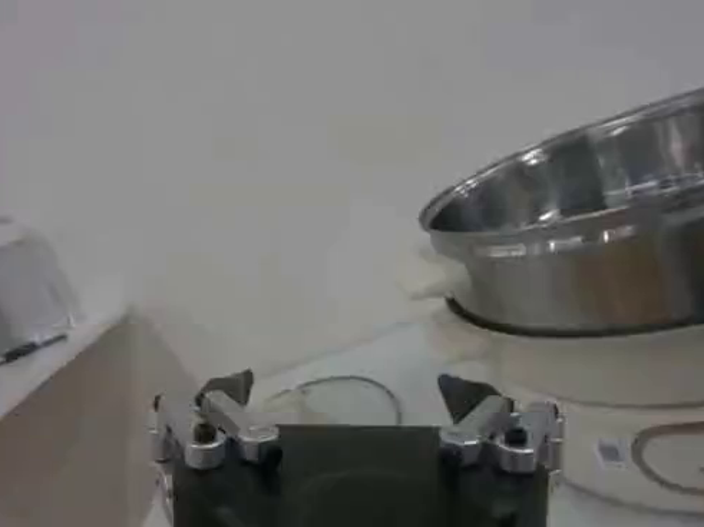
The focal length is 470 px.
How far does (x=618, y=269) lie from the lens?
0.257 meters

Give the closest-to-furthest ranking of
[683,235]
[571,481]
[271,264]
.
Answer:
[683,235], [571,481], [271,264]

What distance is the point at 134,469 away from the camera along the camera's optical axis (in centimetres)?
86.6

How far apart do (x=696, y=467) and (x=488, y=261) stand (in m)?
0.172

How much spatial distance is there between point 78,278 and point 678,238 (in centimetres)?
81.5

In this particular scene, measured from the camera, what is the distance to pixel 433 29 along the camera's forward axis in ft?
2.117

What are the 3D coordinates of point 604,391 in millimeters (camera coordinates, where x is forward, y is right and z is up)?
(302, 156, -80)

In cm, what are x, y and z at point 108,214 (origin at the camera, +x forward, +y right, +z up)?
(73.5, -39.2, 8.0)

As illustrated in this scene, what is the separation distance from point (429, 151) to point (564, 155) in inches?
9.08

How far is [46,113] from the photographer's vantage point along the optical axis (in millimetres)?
694

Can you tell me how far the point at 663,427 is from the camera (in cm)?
29.0

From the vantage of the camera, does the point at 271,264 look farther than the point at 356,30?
Yes

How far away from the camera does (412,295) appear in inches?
13.37

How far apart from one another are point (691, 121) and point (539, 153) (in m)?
0.126

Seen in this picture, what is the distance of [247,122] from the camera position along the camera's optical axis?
2.267ft

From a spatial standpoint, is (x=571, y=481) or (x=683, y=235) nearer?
(x=683, y=235)

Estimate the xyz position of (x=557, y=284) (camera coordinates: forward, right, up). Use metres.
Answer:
(0.280, 0.118, -0.012)

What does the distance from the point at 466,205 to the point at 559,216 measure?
0.097 metres

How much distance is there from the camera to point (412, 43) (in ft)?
2.137

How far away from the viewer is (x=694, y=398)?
0.271m

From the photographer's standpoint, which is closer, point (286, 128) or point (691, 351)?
point (691, 351)

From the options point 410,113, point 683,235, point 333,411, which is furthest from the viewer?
point 410,113

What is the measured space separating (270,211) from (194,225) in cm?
12.6
